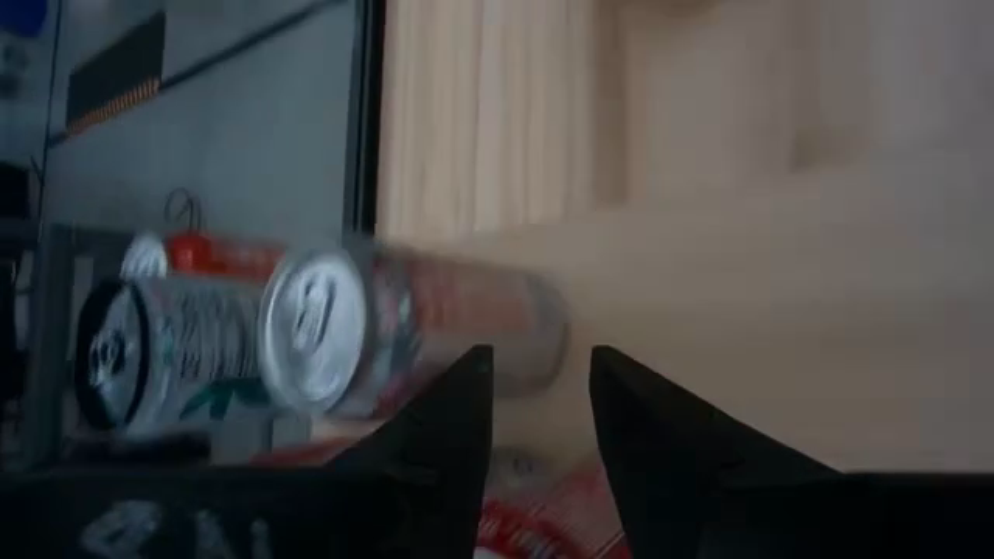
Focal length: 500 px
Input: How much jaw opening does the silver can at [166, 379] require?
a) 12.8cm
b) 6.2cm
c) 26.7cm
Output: b
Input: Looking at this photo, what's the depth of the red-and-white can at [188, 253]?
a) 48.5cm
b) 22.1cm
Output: b
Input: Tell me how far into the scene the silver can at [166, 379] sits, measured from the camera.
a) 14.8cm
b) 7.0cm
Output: a
